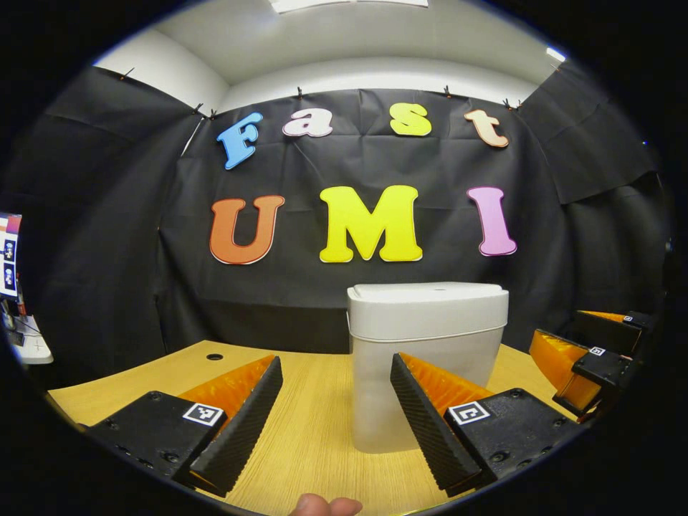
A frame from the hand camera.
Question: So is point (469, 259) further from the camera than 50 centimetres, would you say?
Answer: yes

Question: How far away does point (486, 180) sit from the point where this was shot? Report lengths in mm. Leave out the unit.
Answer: 703

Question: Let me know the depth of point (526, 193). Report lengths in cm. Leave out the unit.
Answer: 65.3

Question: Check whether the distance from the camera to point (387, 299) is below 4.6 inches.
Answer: no

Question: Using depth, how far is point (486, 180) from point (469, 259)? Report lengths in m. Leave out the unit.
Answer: 0.368

